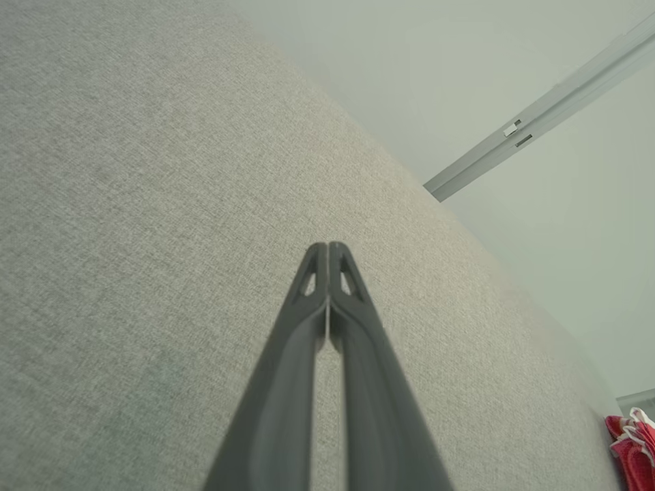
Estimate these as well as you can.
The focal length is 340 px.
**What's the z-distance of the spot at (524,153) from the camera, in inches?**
26.9 in

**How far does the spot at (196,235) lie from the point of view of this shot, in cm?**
16.9 cm

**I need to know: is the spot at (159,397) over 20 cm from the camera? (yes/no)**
No

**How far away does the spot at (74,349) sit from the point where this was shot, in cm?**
11.8 cm

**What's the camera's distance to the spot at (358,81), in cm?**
65.4 cm

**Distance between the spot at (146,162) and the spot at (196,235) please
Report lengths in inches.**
1.9 in

